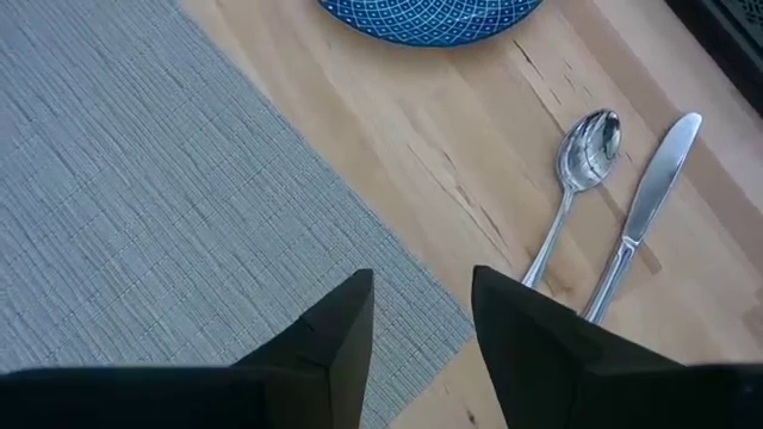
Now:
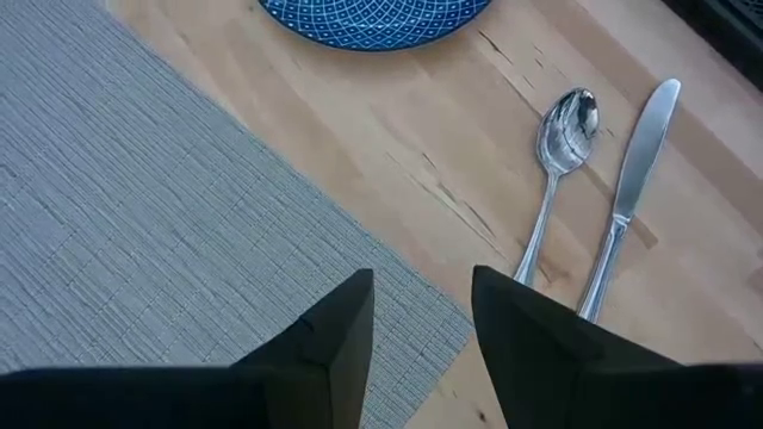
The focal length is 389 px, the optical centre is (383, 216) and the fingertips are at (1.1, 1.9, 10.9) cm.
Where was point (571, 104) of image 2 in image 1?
[597, 123]
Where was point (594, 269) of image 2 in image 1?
[598, 288]
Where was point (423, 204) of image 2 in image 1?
[439, 202]
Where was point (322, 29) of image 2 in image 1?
[361, 16]
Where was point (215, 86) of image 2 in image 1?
[245, 58]
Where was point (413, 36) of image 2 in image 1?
[449, 36]
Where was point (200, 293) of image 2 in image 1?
[206, 262]
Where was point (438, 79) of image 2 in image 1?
[468, 82]
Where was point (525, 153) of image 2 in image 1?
[544, 165]
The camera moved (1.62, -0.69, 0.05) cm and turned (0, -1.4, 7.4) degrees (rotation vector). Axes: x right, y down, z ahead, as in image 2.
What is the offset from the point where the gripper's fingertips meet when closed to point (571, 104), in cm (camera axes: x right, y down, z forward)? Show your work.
Match in image 1: (597, 123)
Lens distortion: small
Corrected for the turn = (597, 123) rotated by (0, 1.4, -7.4) degrees = (595, 94)
Parallax in x = 595 - 571 = 24 px
Pixels from centre = 595 - 383 = 212 px
Depth = (focal length * move right - pixels from centre * move ahead) / parallax = (389 * 1.62 - 212 * 0.05) / 24 = (630.18 - 10.6) / 24 = 619.58 / 24 = 25.8 cm
Right of the camera = (x - centre x) * depth / focal length = (571 - 383) * 25.8 / 389 = 12.5 cm
Down from the camera = (y - centre y) * depth / focal length = (104 - 216) * 25.8 / 389 = -7.4 cm
From the fingertips = (right, down, depth) - fingertips = (12.5, -7.4, 25.8) - (1.1, 1.9, 10.9) = (11.4, -9.3, 14.9) cm
Between the fingers? no
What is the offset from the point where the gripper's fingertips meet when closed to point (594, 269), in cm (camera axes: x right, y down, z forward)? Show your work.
Match in image 1: (598, 288)
Lens distortion: small
Corrected for the turn = (598, 288) rotated by (0, 1.4, -7.4) degrees = (618, 260)
Parallax in x = 618 - 594 = 24 px
Pixels from centre = 618 - 383 = 235 px
Depth = (focal length * move right - pixels from centre * move ahead) / parallax = (389 * 1.62 - 235 * 0.05) / 24 = (630.18 - 11.75) / 24 = 618.43 / 24 = 25.8 cm
Right of the camera = (x - centre x) * depth / focal length = (594 - 383) * 25.8 / 389 = 14.0 cm
Down from the camera = (y - centre y) * depth / focal length = (269 - 216) * 25.8 / 389 = 3.5 cm
From the fingertips = (right, down, depth) - fingertips = (14.0, 3.5, 25.8) - (1.1, 1.9, 10.9) = (12.9, 1.6, 14.9) cm
Between the fingers? no
